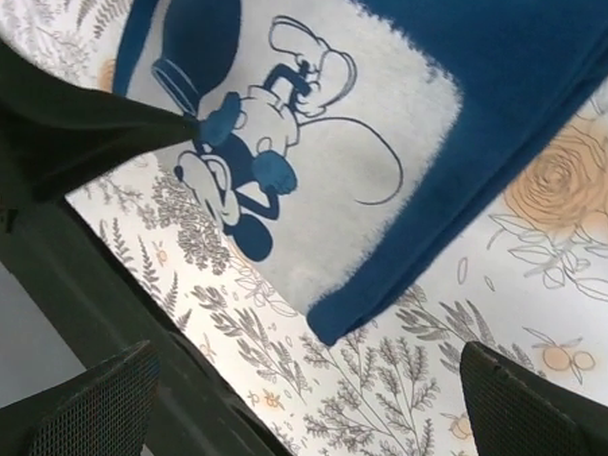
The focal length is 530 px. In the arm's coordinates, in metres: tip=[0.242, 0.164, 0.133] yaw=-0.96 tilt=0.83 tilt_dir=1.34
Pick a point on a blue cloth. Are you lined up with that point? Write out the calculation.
Blue cloth: pixel (368, 93)
Spot straight below the gripper: (467, 266)
Offset right in the picture ≈ -0.046 m
Offset up in the picture ≈ 0.075 m
Picture right, in the arm's axes = (cos(yaw), sin(yaw)) = (cos(-0.96), sin(-0.96)) = (0.574, -0.819)
Picture up, in the arm's axes = (-sin(yaw), cos(yaw)) = (0.819, 0.574)
Move = offset right · picture right + offset up · picture up = -0.046 · (0.574, -0.819) + 0.075 · (0.819, 0.574) = (0.035, 0.081) m
Target = tip + move = (0.242, 0.164) + (0.035, 0.081) = (0.277, 0.245) m
Distance to move = √(0.035² + 0.081²) = 0.088 m
Lined up (within 0.02 m)? 0.088 ≥ 0.02, so no
